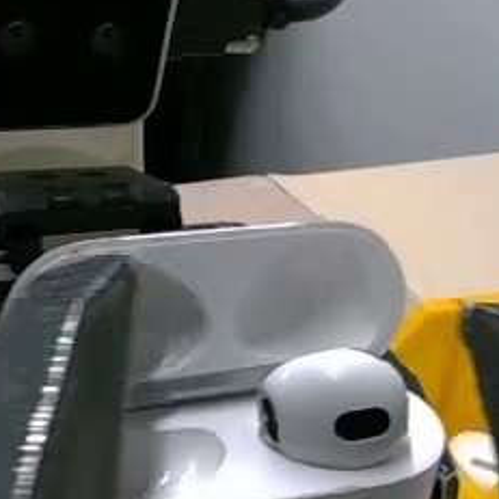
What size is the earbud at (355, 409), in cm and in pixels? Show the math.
Physical span ~ 1.8 cm
Edge pixels: (260, 409), (407, 409)
Apparent span = 407 - 260 = 147 px
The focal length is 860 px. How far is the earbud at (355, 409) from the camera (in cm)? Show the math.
Distance = focal length * physical span / apparent span = 860 * 1.8 / 147 = 10.5 cm
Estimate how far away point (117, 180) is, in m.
0.169
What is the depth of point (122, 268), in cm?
8.8
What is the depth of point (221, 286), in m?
0.116
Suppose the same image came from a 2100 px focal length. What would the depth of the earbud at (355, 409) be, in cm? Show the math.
Distance = focal length * physical span / apparent span = 2100 * 1.8 / 147 = 25.7 cm
